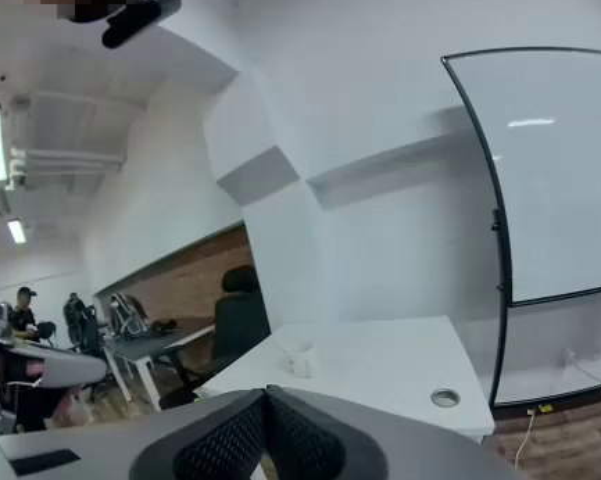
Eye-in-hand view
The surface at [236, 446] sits 5.6 cm from the camera.
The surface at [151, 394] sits 89.2 cm from the camera.
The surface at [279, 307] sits 104.7 cm from the camera.
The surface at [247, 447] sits 6.1 cm from the camera.
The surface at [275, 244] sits 105.5 cm from the camera.
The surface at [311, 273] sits 98.0 cm from the camera.
